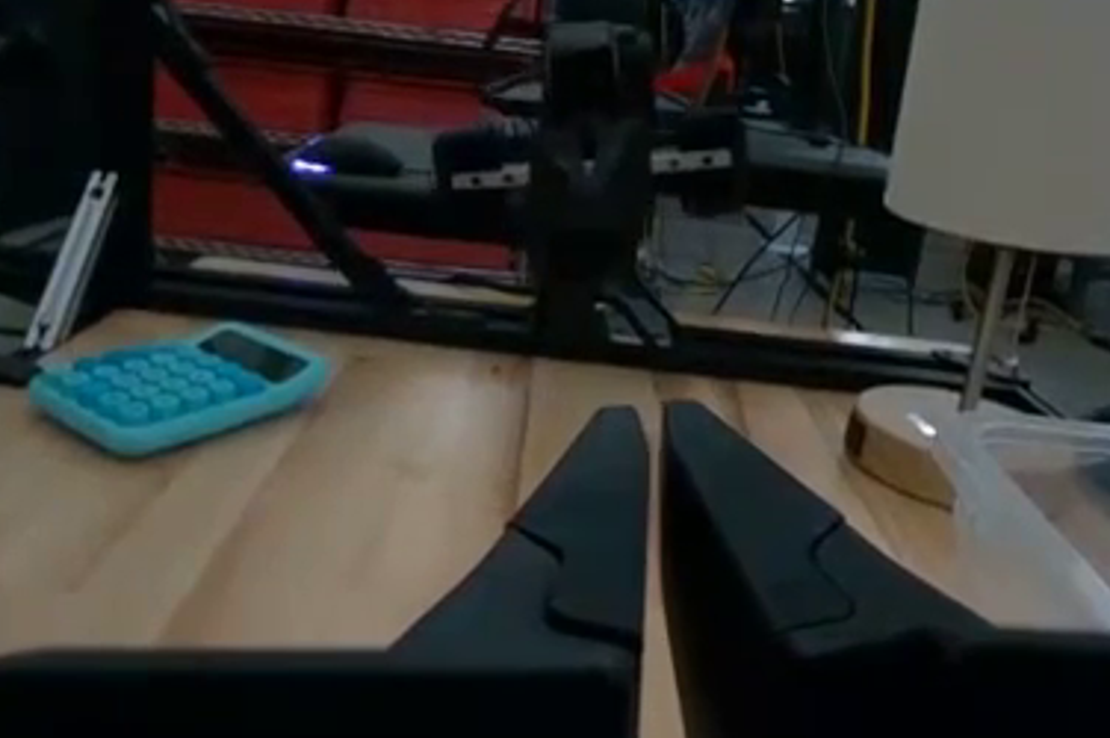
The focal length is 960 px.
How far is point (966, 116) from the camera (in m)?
0.547
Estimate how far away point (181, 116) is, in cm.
275.1
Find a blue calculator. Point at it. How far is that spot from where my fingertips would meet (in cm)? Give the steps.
Where the fingertips would meet: pixel (629, 444), depth ≈ 10.9 cm
Blue calculator: pixel (149, 397), depth ≈ 54.0 cm
Forward = object depth - fingertip depth = 54.0 - 10.9 = 43.1 cm
Right of the fingertips ≈ -22.9 cm
Down from the fingertips ≈ 4.7 cm
Total distance = √(forward² + right² + down²) = √(43.1² + (-22.9)² + 4.7²) = 49.0 cm
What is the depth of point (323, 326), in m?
0.762
